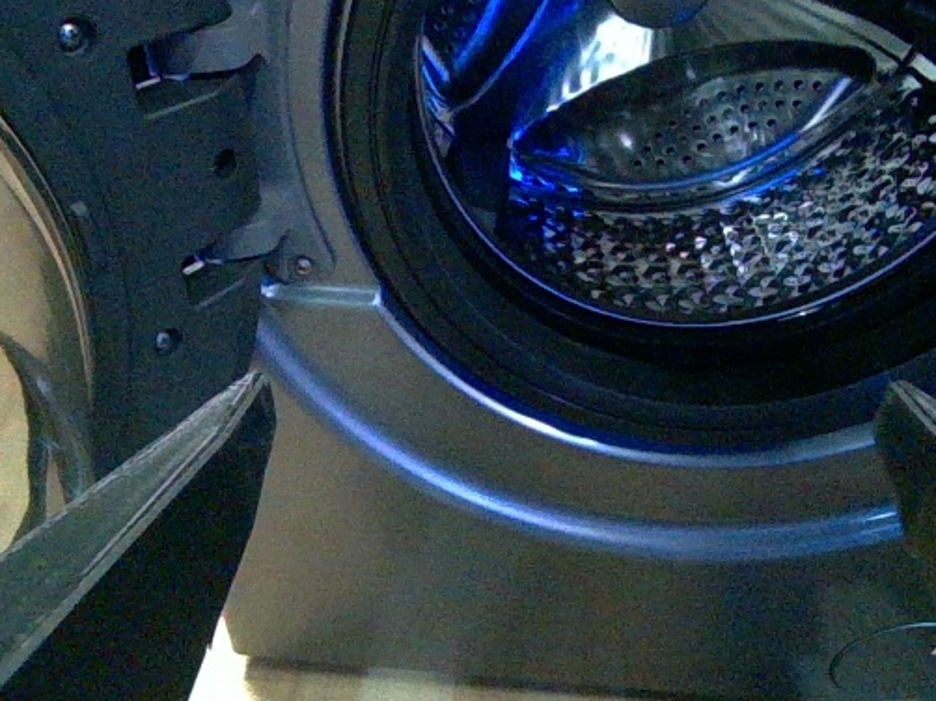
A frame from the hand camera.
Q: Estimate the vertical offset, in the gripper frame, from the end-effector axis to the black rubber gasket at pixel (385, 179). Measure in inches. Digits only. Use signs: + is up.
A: -2.9
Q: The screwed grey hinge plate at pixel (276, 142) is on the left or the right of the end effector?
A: left
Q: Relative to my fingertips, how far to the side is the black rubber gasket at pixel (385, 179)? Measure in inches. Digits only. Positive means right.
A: -2.5
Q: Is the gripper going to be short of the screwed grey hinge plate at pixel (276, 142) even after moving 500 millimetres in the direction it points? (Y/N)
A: N
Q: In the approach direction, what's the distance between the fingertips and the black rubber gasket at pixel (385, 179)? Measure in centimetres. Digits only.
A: 24.4
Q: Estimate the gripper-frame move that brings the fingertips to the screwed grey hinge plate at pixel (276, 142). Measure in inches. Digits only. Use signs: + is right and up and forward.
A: (-4.3, -2.0, 9.3)
